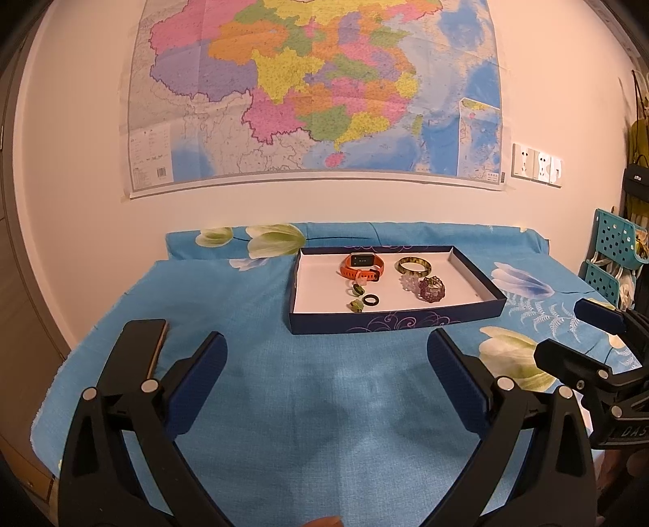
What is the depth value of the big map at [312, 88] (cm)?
approx. 39.9 cm

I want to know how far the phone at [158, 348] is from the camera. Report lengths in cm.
approx. 23.6 cm

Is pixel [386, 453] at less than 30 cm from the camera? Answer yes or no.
yes

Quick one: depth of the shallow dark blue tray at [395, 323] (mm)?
approx. 283 mm

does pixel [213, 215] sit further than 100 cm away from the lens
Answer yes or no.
no

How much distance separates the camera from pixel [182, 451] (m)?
approx. 0.137 m

